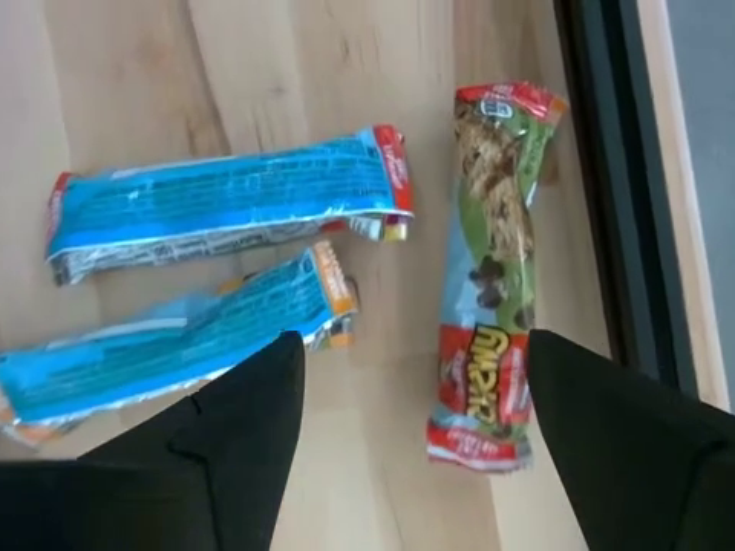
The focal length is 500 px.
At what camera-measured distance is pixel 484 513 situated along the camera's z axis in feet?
0.61

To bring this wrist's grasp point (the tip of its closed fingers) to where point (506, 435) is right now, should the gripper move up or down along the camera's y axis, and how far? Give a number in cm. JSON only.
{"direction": "down", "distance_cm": 3.5}

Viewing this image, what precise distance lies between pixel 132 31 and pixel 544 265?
17.4 centimetres

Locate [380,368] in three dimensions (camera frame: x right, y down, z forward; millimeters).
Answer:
(5, 34, 185)

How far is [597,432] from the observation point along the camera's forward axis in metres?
0.08

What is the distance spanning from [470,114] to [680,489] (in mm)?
130

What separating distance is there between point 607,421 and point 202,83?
0.562 feet

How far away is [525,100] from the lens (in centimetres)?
16.7

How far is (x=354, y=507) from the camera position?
0.19 m

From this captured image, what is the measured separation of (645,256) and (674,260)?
0.01m

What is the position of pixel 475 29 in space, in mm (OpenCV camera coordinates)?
(40, -90, 181)

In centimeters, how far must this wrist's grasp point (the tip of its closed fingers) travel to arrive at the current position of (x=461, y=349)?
5.9

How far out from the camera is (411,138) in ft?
0.60

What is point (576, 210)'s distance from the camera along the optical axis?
0.18 meters

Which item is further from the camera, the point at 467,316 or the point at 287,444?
the point at 467,316

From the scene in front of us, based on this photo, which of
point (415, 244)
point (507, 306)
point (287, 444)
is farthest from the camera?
point (415, 244)

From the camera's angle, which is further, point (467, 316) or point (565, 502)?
point (565, 502)

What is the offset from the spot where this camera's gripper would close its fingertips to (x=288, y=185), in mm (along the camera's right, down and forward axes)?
(-38, -46, 49)

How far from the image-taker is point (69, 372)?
0.527 feet

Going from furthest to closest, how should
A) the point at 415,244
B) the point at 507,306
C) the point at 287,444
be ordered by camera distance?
the point at 415,244, the point at 507,306, the point at 287,444

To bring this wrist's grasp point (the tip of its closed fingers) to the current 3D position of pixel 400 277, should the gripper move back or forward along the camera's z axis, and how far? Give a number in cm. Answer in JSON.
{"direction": "forward", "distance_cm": 7.5}

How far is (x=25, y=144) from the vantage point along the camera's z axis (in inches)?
7.22

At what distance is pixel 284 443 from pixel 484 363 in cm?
8.9

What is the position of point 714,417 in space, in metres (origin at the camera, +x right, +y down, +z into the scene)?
(0.049, 0.020, 0.068)

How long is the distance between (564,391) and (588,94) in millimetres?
128

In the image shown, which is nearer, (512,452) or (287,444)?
(287,444)

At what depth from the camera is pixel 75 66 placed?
0.599 ft
